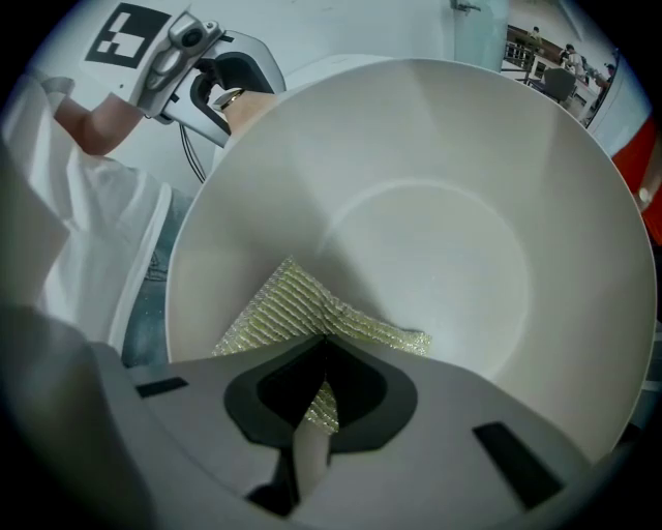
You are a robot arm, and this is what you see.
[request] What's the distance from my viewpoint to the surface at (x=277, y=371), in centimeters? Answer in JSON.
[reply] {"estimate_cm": 6.1}
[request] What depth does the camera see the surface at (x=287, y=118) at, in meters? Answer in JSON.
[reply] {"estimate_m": 0.099}
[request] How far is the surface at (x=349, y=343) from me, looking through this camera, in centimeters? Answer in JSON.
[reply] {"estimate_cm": 8.8}
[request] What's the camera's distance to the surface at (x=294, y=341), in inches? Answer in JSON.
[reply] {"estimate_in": 3.7}
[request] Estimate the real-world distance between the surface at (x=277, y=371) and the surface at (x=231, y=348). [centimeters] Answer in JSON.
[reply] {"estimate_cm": 7.5}
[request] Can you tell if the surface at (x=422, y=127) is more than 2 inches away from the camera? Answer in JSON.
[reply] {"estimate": true}
